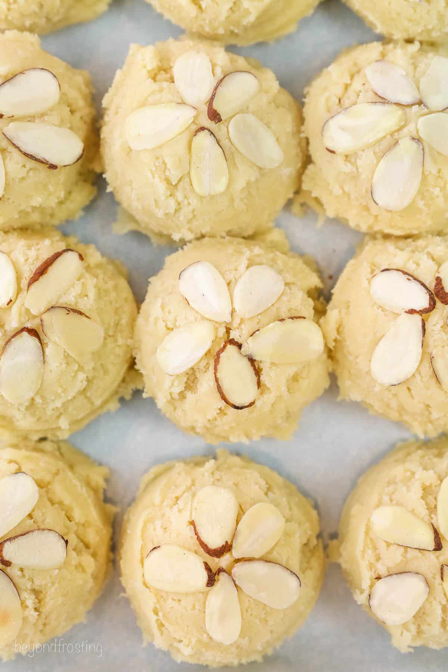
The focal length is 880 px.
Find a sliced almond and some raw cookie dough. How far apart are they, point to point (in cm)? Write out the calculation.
Sliced almond: pixel (361, 126), depth ≈ 20.4 cm
Raw cookie dough: pixel (176, 529), depth ≈ 20.3 cm
Gap in the image plane ≈ 10.2 cm
Depth gap = 20.4 - 20.3 = 0.1 cm
Distance = sqrt(gap in the image plane^2 + depth gap^2) = sqrt(10.2^2 + 0.1^2) = 10.2 cm
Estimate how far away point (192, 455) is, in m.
0.226
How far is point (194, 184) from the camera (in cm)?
20.4
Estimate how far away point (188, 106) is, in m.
0.203
